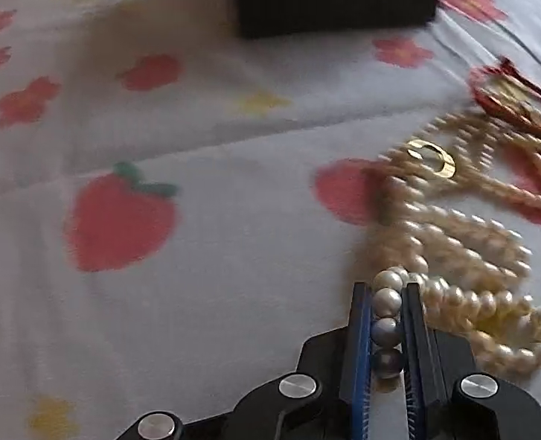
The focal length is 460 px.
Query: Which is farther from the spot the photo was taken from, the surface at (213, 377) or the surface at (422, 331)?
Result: the surface at (213, 377)
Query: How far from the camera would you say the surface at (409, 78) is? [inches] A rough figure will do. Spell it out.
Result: nine inches
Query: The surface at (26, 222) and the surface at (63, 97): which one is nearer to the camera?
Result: the surface at (26, 222)
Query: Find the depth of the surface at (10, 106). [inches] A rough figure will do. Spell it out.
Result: nine inches
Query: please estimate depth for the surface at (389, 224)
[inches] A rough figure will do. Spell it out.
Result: six inches
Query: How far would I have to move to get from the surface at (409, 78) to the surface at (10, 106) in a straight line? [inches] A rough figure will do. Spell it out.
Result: nine inches
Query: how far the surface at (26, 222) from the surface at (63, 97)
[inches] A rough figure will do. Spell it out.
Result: three inches
